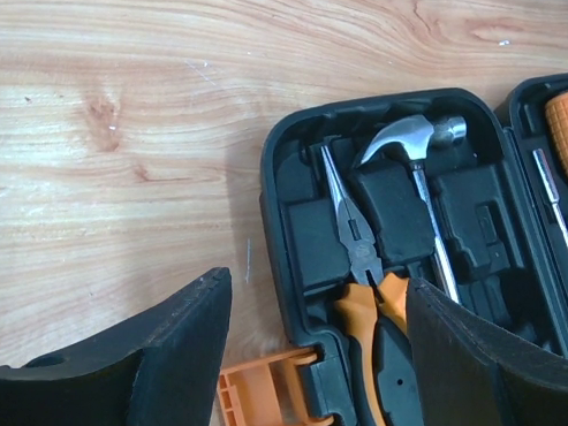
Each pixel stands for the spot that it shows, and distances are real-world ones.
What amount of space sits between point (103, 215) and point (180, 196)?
3.6cm

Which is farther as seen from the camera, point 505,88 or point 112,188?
point 505,88

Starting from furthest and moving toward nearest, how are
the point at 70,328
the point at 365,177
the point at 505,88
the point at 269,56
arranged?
the point at 505,88, the point at 269,56, the point at 365,177, the point at 70,328

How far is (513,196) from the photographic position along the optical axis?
241mm

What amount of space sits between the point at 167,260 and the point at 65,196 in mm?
54

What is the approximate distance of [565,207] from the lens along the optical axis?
0.264 meters

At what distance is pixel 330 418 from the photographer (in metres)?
0.189

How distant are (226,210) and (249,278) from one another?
36mm

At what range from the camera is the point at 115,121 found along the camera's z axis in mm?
227

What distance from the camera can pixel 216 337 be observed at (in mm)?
129

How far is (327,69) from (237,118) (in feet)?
0.209

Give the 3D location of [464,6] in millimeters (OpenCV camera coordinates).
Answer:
(125, -143, 304)

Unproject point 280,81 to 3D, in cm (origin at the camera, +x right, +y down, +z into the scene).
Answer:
(-0.2, -7.4, 25.5)

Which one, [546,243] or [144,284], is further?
[546,243]

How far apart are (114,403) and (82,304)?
5.99 inches

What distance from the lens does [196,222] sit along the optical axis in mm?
226

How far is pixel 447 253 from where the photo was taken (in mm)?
233

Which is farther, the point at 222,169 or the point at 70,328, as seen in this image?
the point at 222,169

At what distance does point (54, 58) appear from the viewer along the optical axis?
0.226 metres

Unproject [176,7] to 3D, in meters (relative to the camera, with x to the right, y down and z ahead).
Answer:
(-0.057, -0.110, 0.249)

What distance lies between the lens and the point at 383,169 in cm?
22.9

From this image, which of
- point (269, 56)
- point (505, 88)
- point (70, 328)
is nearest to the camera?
point (70, 328)

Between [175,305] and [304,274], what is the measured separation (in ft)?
0.330
